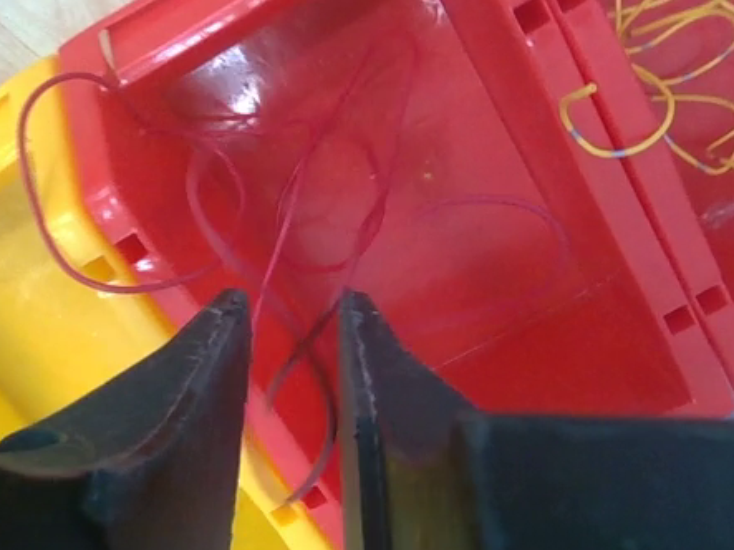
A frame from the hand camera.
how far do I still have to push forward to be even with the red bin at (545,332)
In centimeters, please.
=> About 5.5 centimeters.
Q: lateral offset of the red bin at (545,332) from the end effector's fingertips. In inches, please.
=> 3.6 inches to the right.
